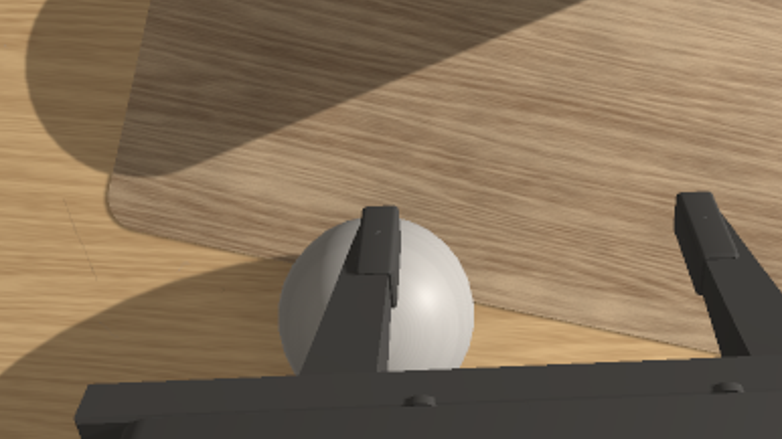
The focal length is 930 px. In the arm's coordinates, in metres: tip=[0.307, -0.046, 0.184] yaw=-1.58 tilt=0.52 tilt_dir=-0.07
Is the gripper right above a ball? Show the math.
Ball: at (418, 318)
Where the gripper would land: (474, 153)
Gap right in the picture ≈ -0.026 m
Gap up in the picture ≈ -0.053 m
Picture right, in the arm's axes = (cos(yaw), sin(yaw)) = (cos(-1.58), sin(-1.58)) = (-0.009, -1.000)
Picture up, in the arm's axes = (-sin(yaw), cos(yaw)) = (1.000, -0.009)
Move = gap right × picture right + gap up × picture up = -0.026 × (-0.009, -1.000) + (-0.053) × (1.000, -0.009) = (-0.053, 0.026) m
New position = tip + move = (0.307, -0.046) + (-0.053, 0.026) = (0.254, -0.020) m
Distance to move = √((-0.053)² + 0.026²) = 0.059 m
Lined up (within 0.02 m)? 0.059 ≥ 0.02, so no
